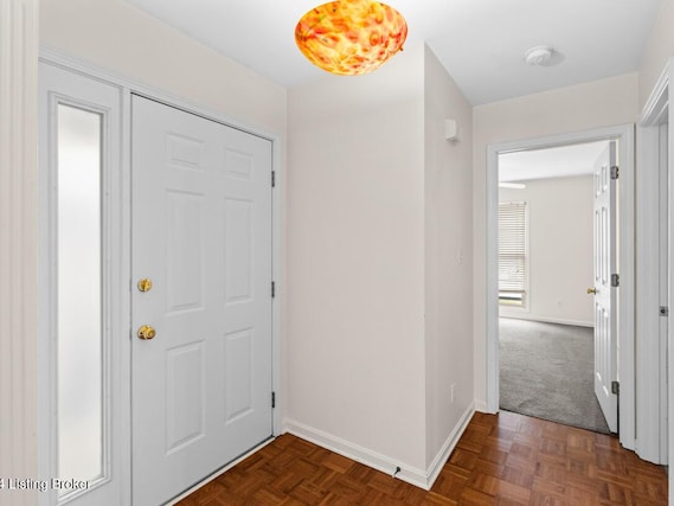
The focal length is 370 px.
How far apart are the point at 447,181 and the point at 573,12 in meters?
0.99

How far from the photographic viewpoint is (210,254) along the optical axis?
2.06 meters

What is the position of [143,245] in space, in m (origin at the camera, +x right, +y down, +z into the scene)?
(-0.91, -0.03, 1.76)

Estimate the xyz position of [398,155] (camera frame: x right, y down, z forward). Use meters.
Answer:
(0.34, -0.54, 2.05)

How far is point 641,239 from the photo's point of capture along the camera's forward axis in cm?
222

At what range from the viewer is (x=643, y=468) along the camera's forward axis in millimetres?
2117

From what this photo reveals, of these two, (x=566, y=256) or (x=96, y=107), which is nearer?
(x=96, y=107)

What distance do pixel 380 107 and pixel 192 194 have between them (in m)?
1.15

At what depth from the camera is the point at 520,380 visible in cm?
346

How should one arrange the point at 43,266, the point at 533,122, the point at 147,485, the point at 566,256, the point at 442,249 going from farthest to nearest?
1. the point at 566,256
2. the point at 533,122
3. the point at 442,249
4. the point at 147,485
5. the point at 43,266

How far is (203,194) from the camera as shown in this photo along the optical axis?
2008 mm

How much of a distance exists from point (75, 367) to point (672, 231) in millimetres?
2590

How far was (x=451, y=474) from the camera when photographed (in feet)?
6.80

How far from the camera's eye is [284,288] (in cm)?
257

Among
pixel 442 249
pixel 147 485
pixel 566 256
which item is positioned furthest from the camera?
pixel 566 256

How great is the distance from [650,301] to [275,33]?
2606 millimetres

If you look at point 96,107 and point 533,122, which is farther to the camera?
point 533,122

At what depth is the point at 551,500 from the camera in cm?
185

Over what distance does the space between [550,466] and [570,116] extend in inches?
87.0

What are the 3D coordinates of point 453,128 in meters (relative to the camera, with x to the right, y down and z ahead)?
(0.70, -0.75, 2.23)

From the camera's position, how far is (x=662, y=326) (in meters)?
2.15

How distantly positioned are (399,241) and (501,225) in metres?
5.10
